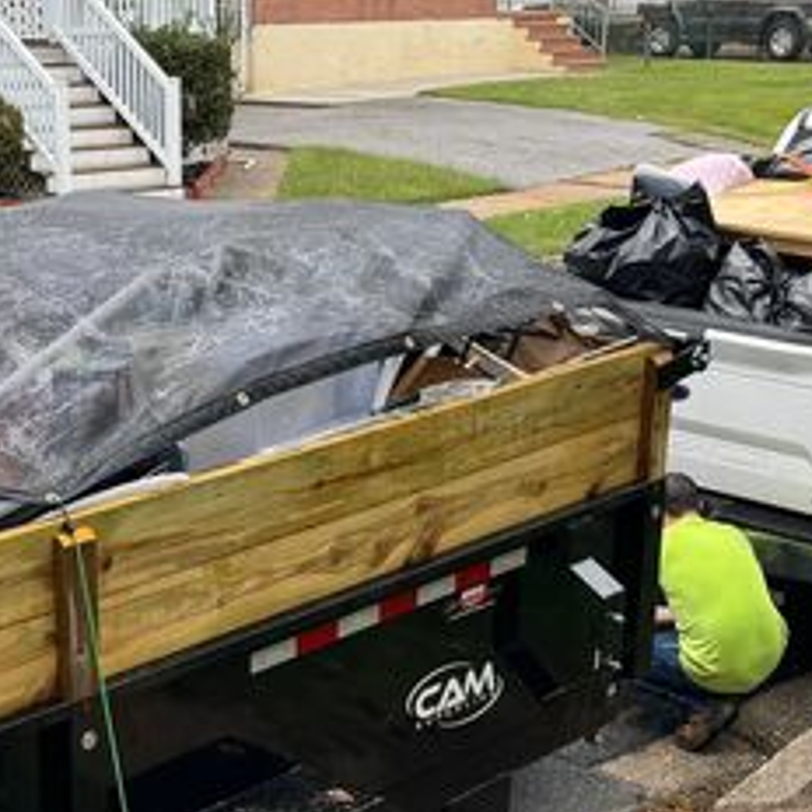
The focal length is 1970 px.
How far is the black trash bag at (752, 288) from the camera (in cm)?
715.2
